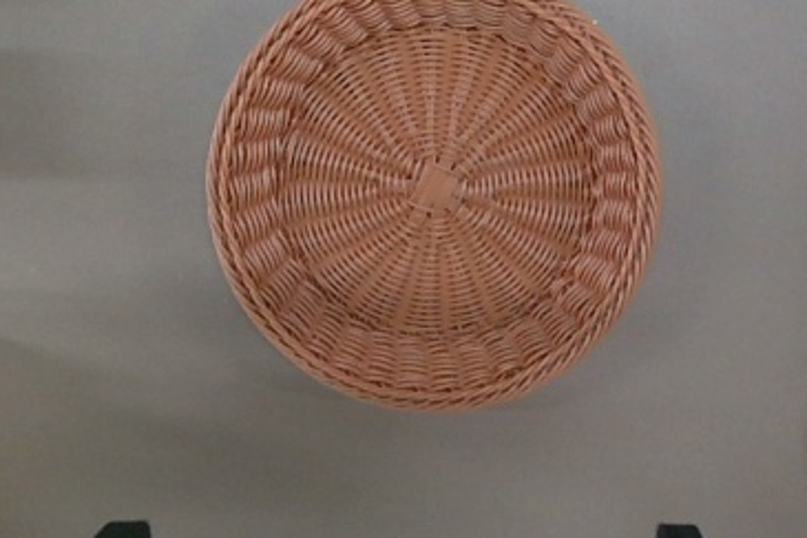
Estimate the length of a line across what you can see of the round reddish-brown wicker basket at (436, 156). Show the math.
Actual size ≈ 29.0 cm
Edges: (208, 183), (659, 183)
Size in the image = 659 - 208 = 451 px
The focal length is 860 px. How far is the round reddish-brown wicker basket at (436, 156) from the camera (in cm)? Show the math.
Depth = focal length * actual size / size in the image = 860 * 29.0 / 451 = 55.3 cm
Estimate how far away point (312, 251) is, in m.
0.602
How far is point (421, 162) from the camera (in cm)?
59.3
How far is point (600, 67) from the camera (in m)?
0.547
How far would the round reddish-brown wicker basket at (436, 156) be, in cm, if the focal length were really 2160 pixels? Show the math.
Depth = focal length * actual size / size in the image = 2160 * 29.0 / 451 = 138.9 cm
